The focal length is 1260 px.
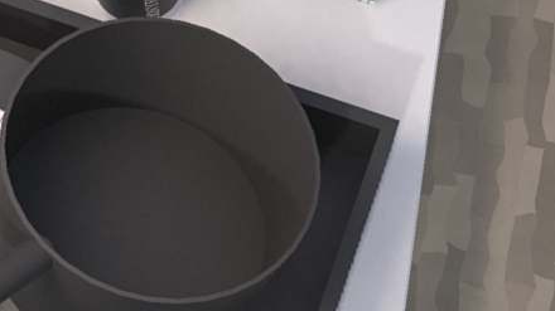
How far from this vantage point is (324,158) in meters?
0.96

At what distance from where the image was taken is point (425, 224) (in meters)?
1.58

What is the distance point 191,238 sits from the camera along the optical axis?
892 millimetres

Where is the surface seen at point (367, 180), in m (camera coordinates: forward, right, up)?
(0.883, 0.063, -0.018)

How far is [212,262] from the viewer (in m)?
0.89

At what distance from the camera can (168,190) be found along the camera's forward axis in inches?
35.60

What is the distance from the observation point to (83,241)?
0.87m

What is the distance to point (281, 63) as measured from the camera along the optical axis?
99.2 cm

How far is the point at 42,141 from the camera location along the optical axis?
89.5cm

